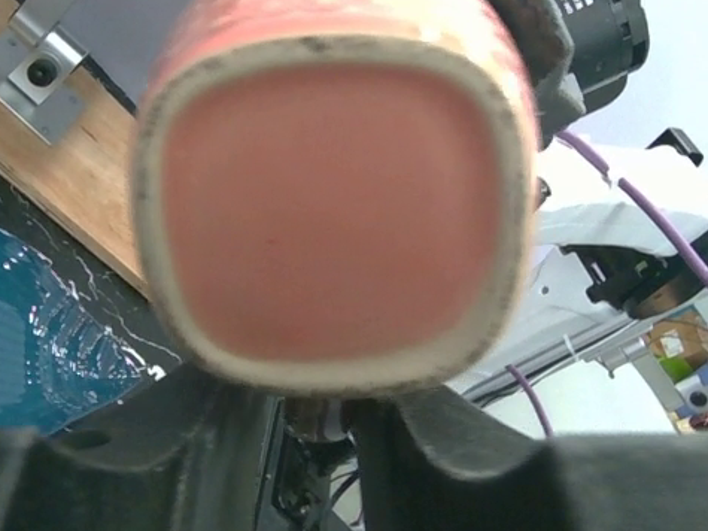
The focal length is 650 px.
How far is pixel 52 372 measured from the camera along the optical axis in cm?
43.2

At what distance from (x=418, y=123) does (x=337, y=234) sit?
0.046 feet

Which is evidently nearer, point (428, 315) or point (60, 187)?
point (428, 315)

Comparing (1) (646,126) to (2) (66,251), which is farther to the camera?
(1) (646,126)

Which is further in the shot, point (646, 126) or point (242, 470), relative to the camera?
point (646, 126)

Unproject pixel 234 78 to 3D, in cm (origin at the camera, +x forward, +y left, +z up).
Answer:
(6.0, 1.1, 1.8)

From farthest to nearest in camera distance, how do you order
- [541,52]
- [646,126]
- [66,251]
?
1. [646,126]
2. [66,251]
3. [541,52]

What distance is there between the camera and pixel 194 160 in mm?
63

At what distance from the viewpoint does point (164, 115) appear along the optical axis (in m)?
0.06

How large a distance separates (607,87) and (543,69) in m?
0.20

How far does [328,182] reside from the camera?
65mm

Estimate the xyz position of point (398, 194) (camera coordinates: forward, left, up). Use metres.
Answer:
(0.066, -0.004, 0.007)

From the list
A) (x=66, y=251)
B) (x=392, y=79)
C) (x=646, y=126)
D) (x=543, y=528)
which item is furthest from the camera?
(x=646, y=126)

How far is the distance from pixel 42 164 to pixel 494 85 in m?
0.56

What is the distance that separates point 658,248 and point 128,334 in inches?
16.45

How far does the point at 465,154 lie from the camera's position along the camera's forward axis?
0.210 ft

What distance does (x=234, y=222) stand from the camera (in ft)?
0.22

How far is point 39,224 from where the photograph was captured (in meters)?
0.52

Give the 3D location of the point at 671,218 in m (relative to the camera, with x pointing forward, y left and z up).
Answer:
(0.422, -0.203, 0.030)

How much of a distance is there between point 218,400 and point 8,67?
0.57 m

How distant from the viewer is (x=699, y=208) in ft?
1.41

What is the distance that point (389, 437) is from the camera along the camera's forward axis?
0.246ft

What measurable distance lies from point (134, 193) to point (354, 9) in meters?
0.03
